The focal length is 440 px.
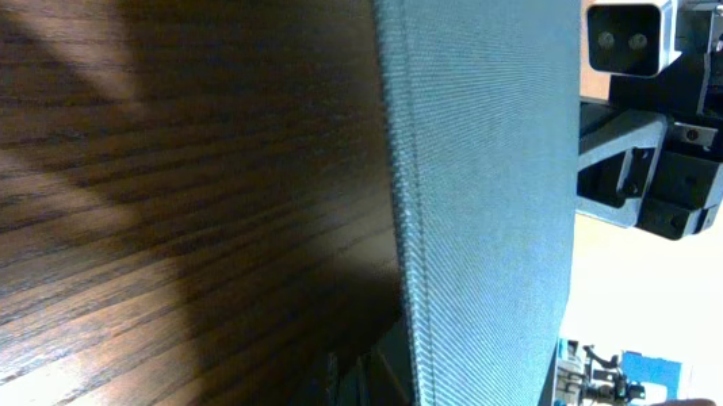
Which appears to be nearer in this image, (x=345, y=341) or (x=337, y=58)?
(x=337, y=58)

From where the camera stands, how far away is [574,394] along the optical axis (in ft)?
7.335

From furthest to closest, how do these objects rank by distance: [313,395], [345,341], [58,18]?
[345,341] > [58,18] > [313,395]

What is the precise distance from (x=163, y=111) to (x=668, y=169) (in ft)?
0.855

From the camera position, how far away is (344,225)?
20.3 centimetres

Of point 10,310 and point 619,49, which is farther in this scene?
point 619,49

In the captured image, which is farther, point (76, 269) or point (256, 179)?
point (256, 179)

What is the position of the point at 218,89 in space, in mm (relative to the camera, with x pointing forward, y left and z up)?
(135, 44, 34)

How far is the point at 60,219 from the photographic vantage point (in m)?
0.097

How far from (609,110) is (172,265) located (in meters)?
0.247

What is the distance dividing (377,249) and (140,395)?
138 millimetres

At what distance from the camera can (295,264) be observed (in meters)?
0.173

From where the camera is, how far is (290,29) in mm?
162

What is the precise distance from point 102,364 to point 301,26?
0.428 feet

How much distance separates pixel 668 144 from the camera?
25.1 cm

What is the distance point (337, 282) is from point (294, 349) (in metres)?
0.038

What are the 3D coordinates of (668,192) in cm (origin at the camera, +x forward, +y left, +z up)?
(25.0, -17.3, 0.6)

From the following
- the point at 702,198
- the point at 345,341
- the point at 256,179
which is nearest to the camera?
the point at 256,179

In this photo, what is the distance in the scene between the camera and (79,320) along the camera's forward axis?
10.2 centimetres

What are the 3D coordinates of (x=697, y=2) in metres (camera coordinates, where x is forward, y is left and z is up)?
(0.224, -0.167, 0.100)

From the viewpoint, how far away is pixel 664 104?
0.826ft

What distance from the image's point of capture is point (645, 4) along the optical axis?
22.3 centimetres

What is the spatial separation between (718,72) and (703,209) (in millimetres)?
91
